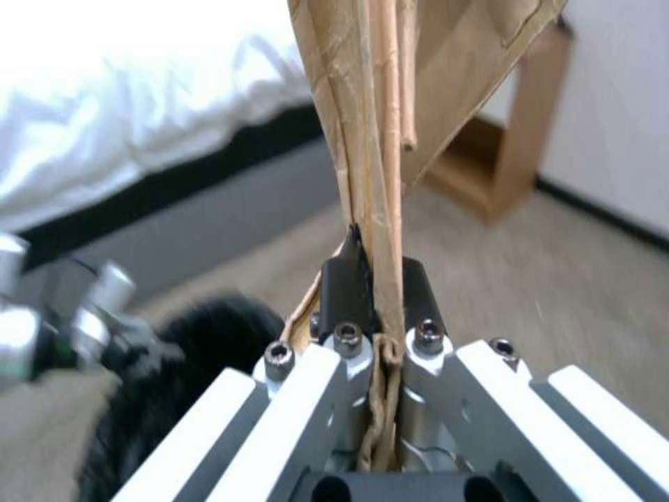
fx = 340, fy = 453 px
Prompt: Of pixel [582, 232] and pixel [119, 76], which sits deeper in the scene?
Response: I think pixel [582, 232].

Prompt: Estimate depth: pixel [225, 61]. [cm]
Response: 80.4 centimetres.

Prompt: Quick one: depth of pixel [635, 299], in cm?
Response: 94.8 centimetres, roughly.

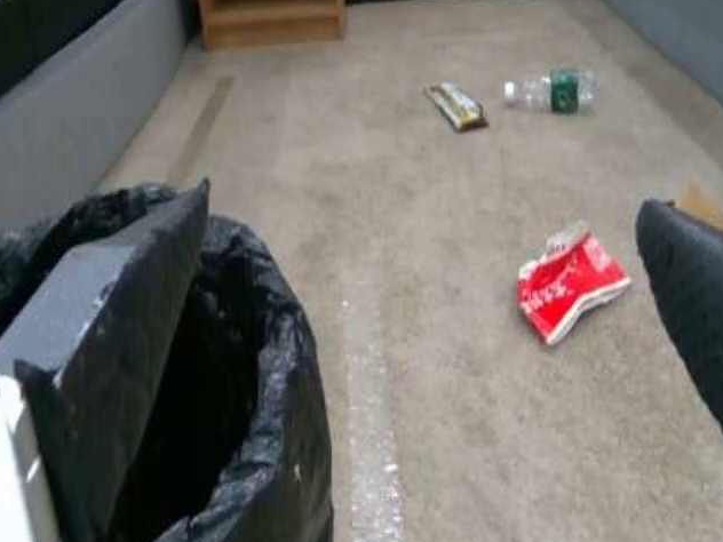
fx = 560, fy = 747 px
Prompt: Of the trash bin @ [271, 390] and the small bottle @ [553, 90], which sits deeper in the scene?
Response: I think the small bottle.

Prompt: Estimate depth: the dark wrapper @ [457, 106]. [cm]
Response: 114.0 centimetres.

Prompt: Quick one: depth of the red-and-white packet @ [567, 280], in cm?
Response: 72.3 centimetres, roughly.

